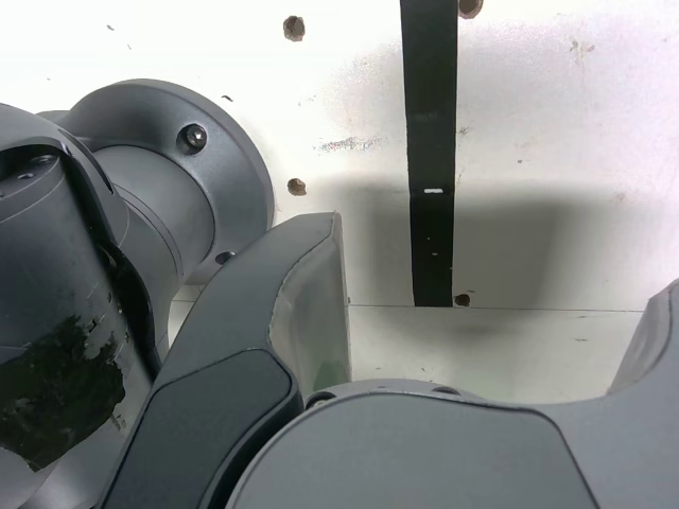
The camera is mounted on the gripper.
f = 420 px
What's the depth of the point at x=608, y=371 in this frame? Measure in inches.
approximately 9.0 in
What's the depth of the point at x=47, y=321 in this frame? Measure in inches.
approximately 4.0 in
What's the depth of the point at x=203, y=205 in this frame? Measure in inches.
approximately 7.1 in
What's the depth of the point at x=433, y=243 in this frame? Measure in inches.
approximately 7.9 in
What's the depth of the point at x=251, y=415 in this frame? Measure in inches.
approximately 2.5 in
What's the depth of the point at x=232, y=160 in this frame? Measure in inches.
approximately 7.0 in
